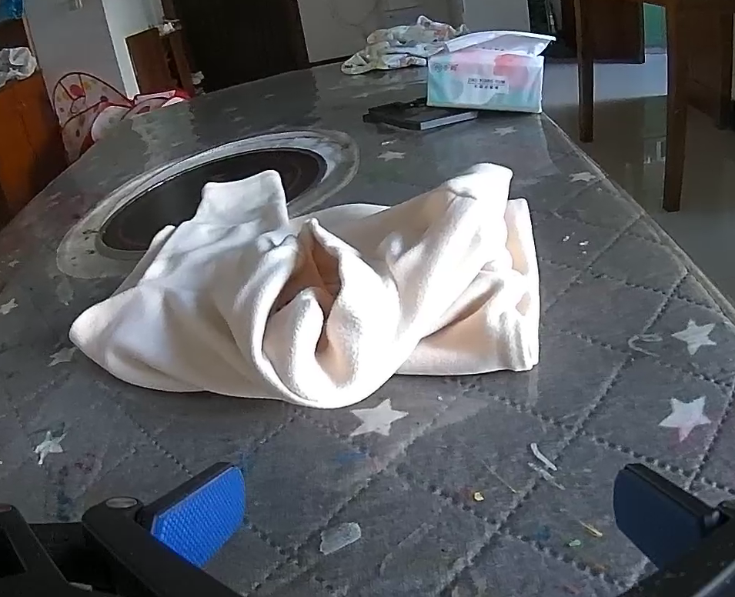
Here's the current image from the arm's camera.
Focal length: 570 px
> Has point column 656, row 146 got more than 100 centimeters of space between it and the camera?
yes
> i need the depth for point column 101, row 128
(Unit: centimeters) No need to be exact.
308 centimeters
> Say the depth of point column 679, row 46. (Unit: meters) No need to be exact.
1.37 meters
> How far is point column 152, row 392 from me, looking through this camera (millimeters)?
291 millimeters
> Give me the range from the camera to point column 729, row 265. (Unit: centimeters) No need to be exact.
140 centimeters
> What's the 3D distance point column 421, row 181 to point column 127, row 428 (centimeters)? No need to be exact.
29 centimeters
